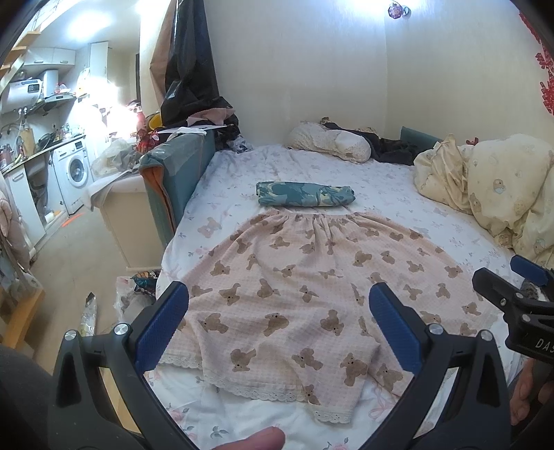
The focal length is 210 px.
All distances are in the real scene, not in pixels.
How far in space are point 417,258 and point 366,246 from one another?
0.133 metres

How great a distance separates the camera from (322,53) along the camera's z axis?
1.252m

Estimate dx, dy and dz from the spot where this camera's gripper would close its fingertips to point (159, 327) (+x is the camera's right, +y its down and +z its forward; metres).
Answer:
(-0.051, 0.011, -0.057)

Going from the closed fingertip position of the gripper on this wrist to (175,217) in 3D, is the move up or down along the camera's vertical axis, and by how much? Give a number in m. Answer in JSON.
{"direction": "up", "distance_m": 0.045}

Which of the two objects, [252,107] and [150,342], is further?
[252,107]

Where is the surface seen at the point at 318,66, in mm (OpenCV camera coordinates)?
(313, -1201, 1308)

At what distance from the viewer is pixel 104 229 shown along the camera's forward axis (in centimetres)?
131.7

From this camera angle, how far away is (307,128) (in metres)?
1.375

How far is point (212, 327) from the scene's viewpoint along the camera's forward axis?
278 millimetres

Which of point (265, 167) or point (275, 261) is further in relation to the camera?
point (265, 167)

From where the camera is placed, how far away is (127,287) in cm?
74.0

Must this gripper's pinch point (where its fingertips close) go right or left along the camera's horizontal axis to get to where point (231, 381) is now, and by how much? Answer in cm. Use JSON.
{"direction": "left", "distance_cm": 5.8}

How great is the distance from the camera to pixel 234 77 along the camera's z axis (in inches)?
49.65

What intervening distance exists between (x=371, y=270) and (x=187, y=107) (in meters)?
1.040

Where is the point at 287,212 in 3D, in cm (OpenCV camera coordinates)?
(2.6, -2.6, 58.1)

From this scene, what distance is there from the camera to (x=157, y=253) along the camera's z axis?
77.9 cm

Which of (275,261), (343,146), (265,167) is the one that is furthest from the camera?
(343,146)

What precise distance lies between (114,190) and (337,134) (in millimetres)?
1237

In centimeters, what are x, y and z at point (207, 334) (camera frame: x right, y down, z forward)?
(-10.1, 16.3, 26.6)

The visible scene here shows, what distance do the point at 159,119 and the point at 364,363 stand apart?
1.248 meters

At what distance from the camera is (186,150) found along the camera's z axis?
22.26 inches

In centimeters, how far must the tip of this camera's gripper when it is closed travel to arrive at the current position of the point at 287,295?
23.3

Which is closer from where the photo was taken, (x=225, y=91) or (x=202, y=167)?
(x=202, y=167)

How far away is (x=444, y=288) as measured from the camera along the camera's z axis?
1.090ft

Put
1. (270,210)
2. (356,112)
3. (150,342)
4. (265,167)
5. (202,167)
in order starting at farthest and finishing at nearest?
(356,112) → (265,167) → (202,167) → (270,210) → (150,342)

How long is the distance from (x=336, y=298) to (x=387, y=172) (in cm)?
84.7

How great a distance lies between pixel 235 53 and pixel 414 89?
1.358 m
